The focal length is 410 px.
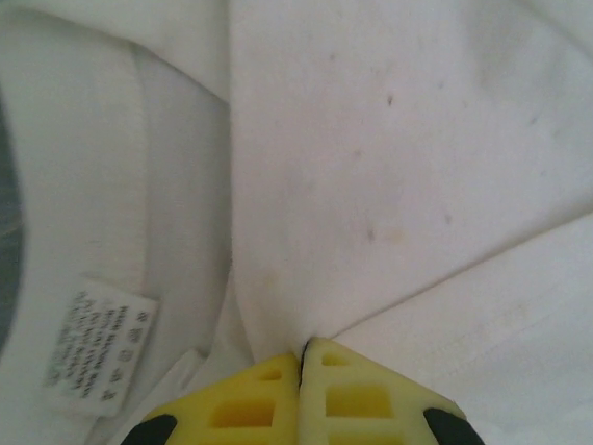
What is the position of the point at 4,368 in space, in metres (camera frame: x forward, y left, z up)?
(0.101, 0.072, -0.036)

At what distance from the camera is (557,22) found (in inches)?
4.93

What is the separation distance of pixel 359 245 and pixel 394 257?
0.039 feet

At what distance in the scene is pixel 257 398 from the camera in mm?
72

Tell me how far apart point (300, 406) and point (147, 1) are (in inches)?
3.78

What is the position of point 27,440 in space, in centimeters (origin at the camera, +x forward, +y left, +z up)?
(10.4, 6.8, -5.5)

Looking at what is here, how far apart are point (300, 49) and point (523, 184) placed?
8.1 centimetres

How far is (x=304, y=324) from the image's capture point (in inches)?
4.16

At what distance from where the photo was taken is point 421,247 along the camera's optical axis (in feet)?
0.39

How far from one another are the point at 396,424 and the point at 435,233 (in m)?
0.07

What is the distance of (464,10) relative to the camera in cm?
11.8

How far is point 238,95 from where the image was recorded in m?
0.10

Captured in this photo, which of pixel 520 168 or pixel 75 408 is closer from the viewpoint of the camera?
pixel 75 408

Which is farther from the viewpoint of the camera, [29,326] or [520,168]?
[520,168]

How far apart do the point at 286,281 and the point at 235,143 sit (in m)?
0.04

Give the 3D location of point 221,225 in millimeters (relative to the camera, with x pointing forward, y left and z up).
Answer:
(108, 20, -1)

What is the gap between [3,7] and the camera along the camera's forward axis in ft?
0.30

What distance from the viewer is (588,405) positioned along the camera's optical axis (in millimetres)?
136

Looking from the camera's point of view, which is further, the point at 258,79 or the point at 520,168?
the point at 520,168

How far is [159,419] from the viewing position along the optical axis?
0.06m
